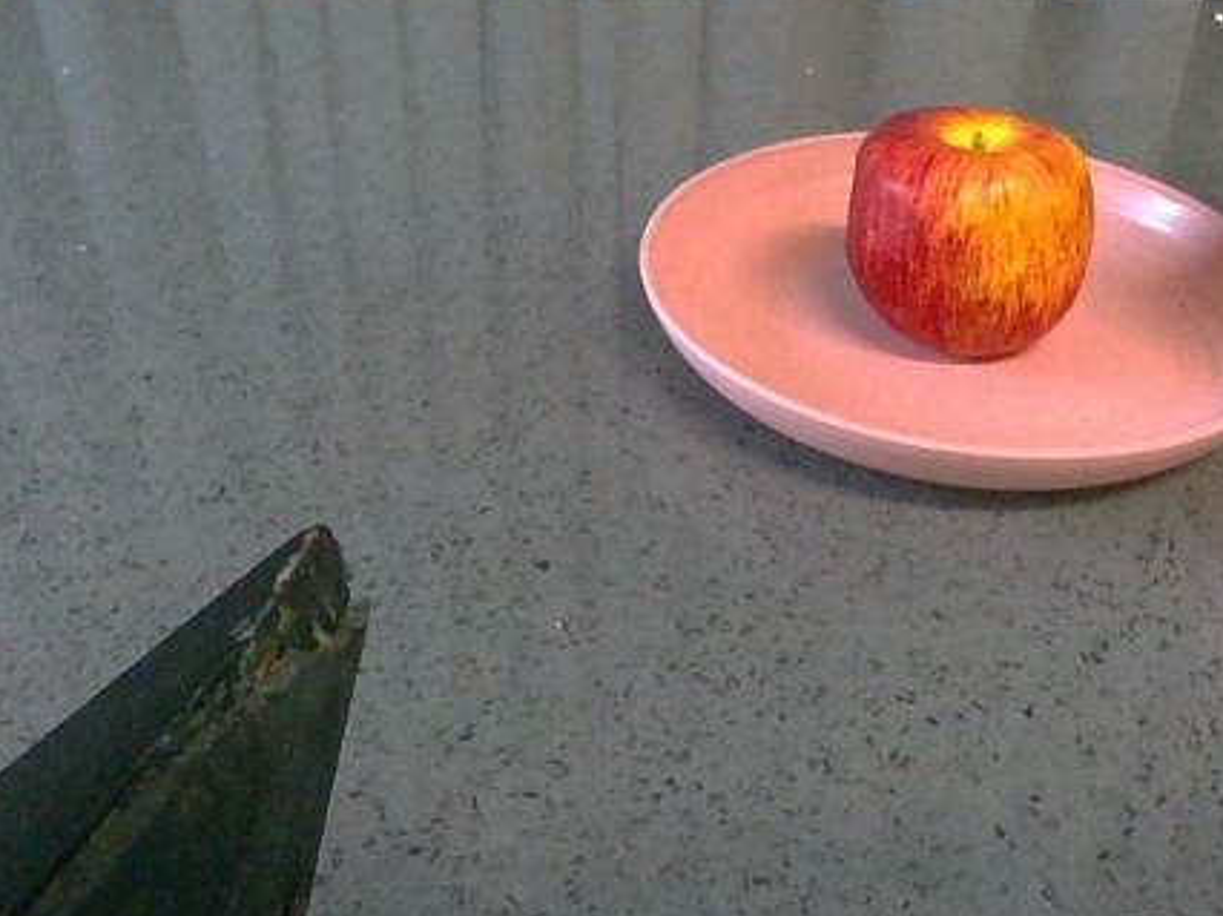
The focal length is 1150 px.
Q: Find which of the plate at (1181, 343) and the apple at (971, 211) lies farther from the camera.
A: It would be the plate.
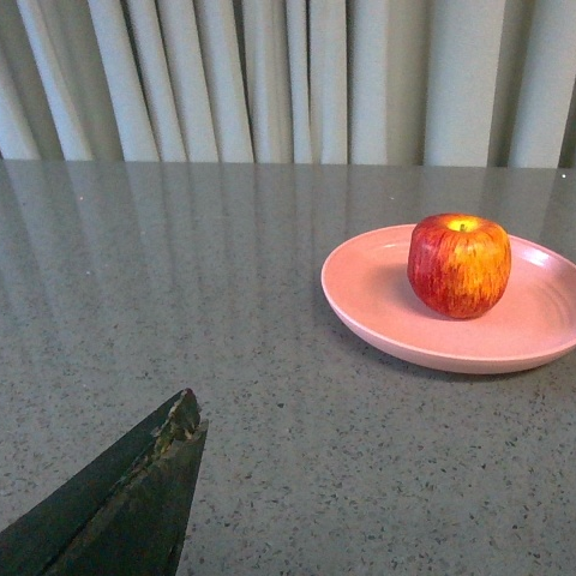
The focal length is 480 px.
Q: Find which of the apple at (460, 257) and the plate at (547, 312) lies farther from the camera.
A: It would be the plate.
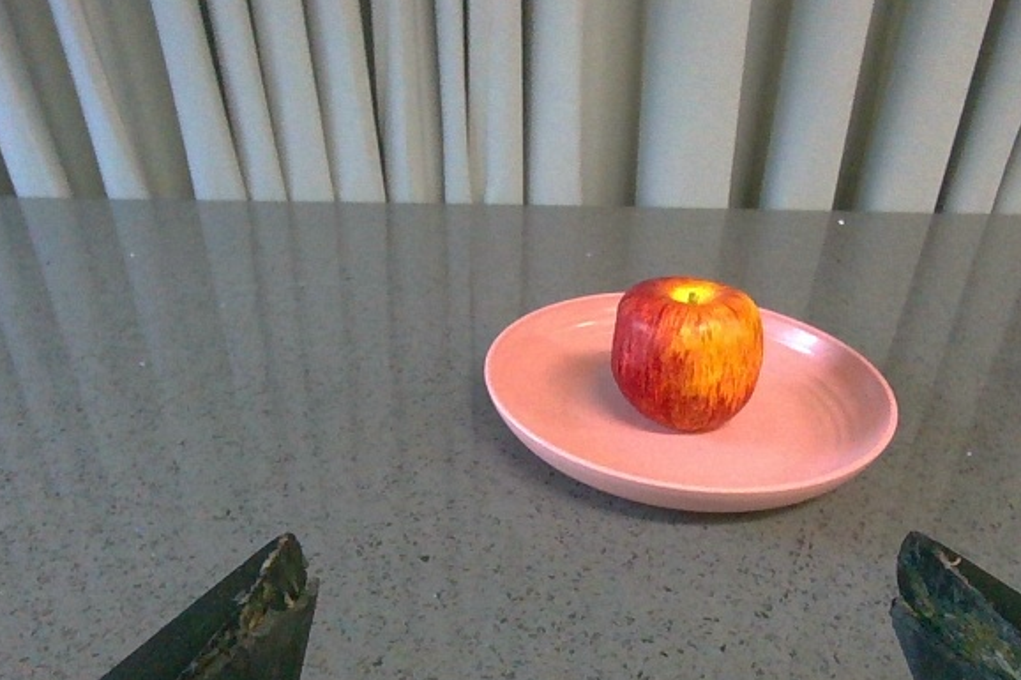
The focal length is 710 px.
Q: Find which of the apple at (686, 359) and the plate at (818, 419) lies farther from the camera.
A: It would be the plate.
